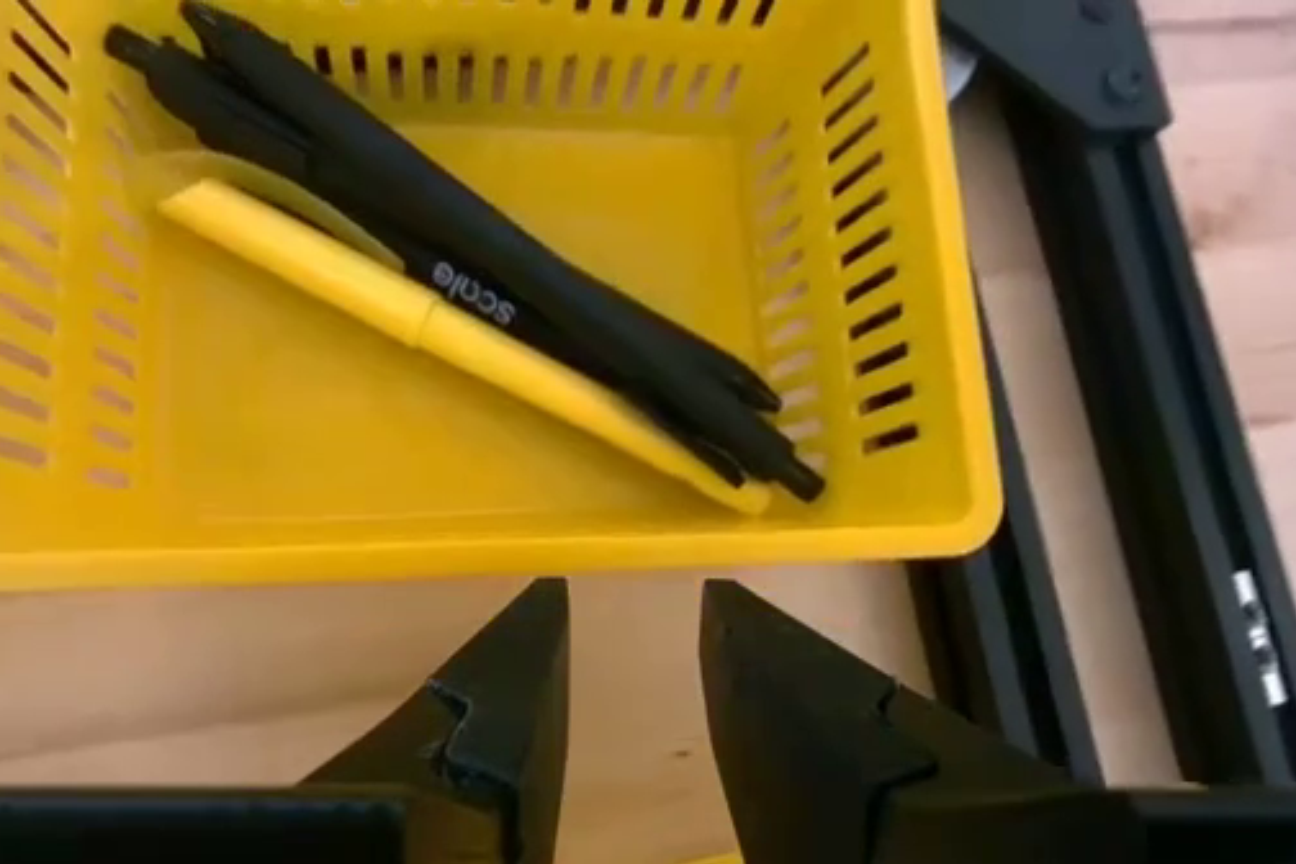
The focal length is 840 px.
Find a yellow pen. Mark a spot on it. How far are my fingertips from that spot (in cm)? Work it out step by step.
Where the fingertips would meet: at (649, 612), depth: about 10.9 cm
Yellow pen: at (207, 207), depth: about 16.0 cm
Forward = object depth - fingertip depth = 16.0 - 10.9 = 5.1 cm
Right of the fingertips: about -8.0 cm
Down from the fingertips: about -6.9 cm
Distance = sqrt(forward^2 + right^2 + down^2) = sqrt(5.1^2 + (-8.0)^2 + (-6.9)^2) = 11.7 cm
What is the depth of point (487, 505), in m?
0.17
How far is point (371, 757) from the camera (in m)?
0.06
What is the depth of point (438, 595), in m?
0.17
